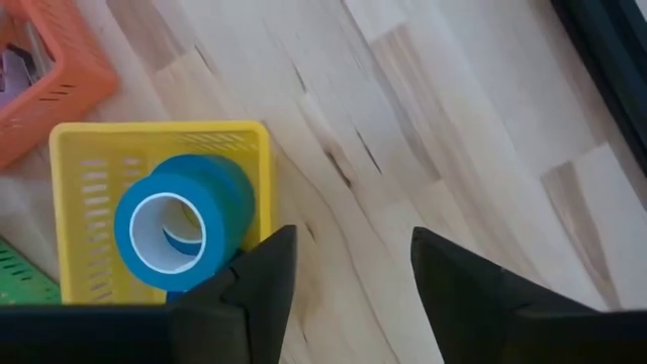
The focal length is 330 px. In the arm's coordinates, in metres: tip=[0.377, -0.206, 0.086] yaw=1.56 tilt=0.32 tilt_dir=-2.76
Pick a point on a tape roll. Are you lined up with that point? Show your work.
Tape roll: at (174, 271)
Spot straight below the gripper: (360, 204)
Gap right in the picture: about -0.094 m
Gap up in the picture: about -0.029 m
Picture right, in the arm's axes = (cos(yaw), sin(yaw)) = (cos(1.56), sin(1.56)) = (0.011, 1.000)
Picture up, in the arm's axes = (-sin(yaw), cos(yaw)) = (-1.000, 0.011)
Move = gap right * picture right + gap up * picture up = -0.094 * (0.011, 1.000) + (-0.029) * (-1.000, 0.011) = (0.028, -0.094) m
Target = tip + move = (0.377, -0.206) + (0.028, -0.094) = (0.405, -0.300) m
Distance to move = sqrt(0.028^2 + (-0.094)^2) = 0.098 m
Lined up (within 0.02 m)? 0.098 >= 0.02, so no
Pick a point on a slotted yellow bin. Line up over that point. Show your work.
Slotted yellow bin: at (106, 153)
Spot straight below the gripper: (360, 204)
Gap right in the picture: about -0.142 m
Gap up in the picture: about 0.031 m
Picture right, in the arm's axes = (cos(yaw), sin(yaw)) = (cos(1.56), sin(1.56)) = (0.011, 1.000)
Picture up, in the arm's axes = (-sin(yaw), cos(yaw)) = (-1.000, 0.011)
Move = gap right * picture right + gap up * picture up = -0.142 * (0.011, 1.000) + 0.031 * (-1.000, 0.011) = (-0.033, -0.142) m
Target = tip + move = (0.377, -0.206) + (-0.033, -0.142) = (0.344, -0.348) m
Distance to move = sqrt((-0.033)^2 + (-0.142)^2) = 0.146 m
Lined up before the move (within 0.02 m)? 0.146 >= 0.02, so no
